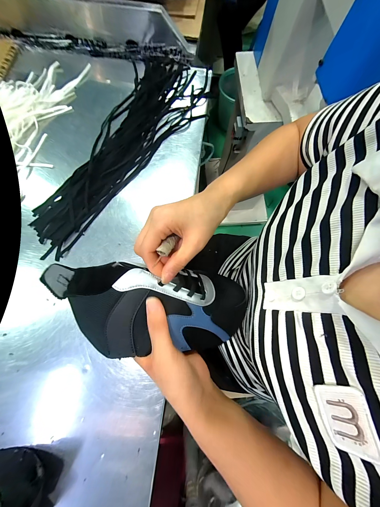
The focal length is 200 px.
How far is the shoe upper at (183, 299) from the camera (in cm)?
25.3
